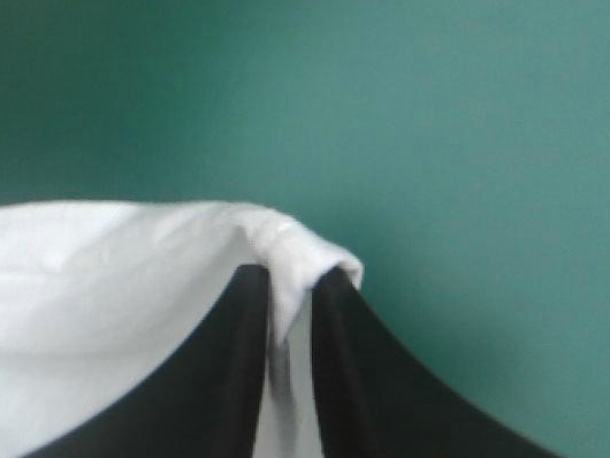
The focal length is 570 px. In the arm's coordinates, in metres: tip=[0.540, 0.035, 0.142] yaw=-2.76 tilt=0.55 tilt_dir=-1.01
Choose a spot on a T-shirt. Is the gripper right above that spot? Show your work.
T-shirt: at (55, 299)
Where the gripper would land: (289, 305)
Offset right in the image ≈ -0.072 m
Offset up in the image ≈ -0.002 m
Image right, in the arm's axes = (cos(yaw), sin(yaw)) = (cos(-2.76), sin(-2.76)) = (-0.928, -0.372)
Image up, in the arm's axes = (-sin(yaw), cos(yaw)) = (0.372, -0.928)
Move = offset right × image right + offset up × image up = -0.072 × (-0.928, -0.372) + (-0.002) × (0.372, -0.928) = (0.066, 0.029) m
Target = tip + move = (0.540, 0.035) + (0.066, 0.029) = (0.606, 0.064) m
Distance to move = √(0.066² + 0.029²) = 0.072 m
Lined up (within 0.02 m)? 0.072 ≥ 0.02, so no
